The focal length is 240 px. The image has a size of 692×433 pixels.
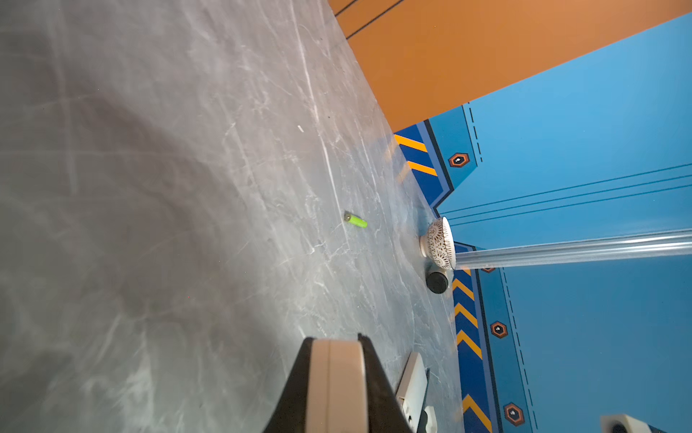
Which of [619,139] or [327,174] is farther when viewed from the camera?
[619,139]

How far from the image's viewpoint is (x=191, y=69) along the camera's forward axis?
17.0 centimetres

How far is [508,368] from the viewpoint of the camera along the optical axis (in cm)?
69.6

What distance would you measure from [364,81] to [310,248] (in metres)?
0.345

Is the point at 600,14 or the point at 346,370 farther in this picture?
the point at 600,14

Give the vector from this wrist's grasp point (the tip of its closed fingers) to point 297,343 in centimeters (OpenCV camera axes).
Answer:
(-3.3, 5.3, 11.2)

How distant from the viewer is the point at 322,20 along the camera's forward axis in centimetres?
35.2

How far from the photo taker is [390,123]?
0.528m

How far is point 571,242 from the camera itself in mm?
739

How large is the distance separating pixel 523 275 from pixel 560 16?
0.698m

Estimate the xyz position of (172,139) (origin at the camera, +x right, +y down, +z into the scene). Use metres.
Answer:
(-0.103, -0.043, 0.151)

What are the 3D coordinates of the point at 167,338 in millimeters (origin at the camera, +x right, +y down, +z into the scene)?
(-92, 64, 131)

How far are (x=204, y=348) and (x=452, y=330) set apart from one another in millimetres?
720

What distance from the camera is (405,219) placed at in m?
0.509

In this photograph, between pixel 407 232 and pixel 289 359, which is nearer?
pixel 289 359

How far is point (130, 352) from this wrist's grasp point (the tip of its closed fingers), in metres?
0.103

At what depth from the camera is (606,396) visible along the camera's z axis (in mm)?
577

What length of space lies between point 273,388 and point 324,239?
0.130 meters

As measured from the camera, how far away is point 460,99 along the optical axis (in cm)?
46.2

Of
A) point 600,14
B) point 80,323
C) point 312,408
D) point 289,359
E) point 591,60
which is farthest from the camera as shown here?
point 591,60

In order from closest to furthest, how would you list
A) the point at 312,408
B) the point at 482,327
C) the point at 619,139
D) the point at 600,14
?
the point at 312,408
the point at 600,14
the point at 619,139
the point at 482,327

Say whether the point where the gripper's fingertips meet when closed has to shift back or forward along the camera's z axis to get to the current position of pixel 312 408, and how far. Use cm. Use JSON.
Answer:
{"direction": "back", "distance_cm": 3.2}

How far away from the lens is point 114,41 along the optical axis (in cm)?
13.5

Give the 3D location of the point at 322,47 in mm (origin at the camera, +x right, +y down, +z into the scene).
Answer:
(-21, -214, 337)

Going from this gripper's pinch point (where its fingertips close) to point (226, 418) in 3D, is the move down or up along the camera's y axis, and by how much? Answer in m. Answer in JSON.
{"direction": "down", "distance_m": 0.067}

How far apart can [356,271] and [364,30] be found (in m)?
0.365

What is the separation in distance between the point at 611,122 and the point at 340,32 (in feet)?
1.712
